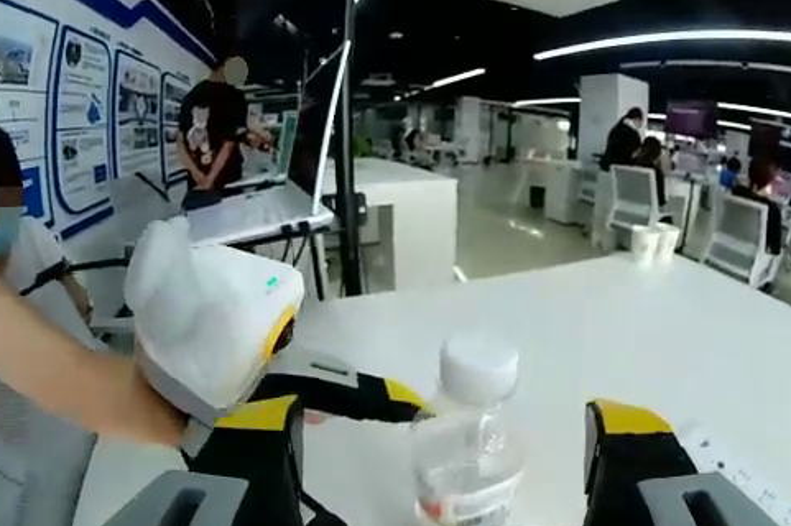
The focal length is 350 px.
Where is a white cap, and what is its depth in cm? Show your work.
Pixel: (477, 362)
Edge pixels: (441, 369), (517, 369)
Size in pixels = 517 - 441 = 76 px
Real size ≈ 3.0 cm
Distance = focal length · real size / size in pixels = 350 · 3.0 / 76 = 13.8 cm
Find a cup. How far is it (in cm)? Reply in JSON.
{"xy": [645, 237], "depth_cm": 69.7}
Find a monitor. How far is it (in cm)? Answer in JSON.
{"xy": [693, 119], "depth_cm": 233.6}
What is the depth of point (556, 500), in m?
0.21
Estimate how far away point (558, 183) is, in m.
4.01
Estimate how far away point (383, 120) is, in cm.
483.0
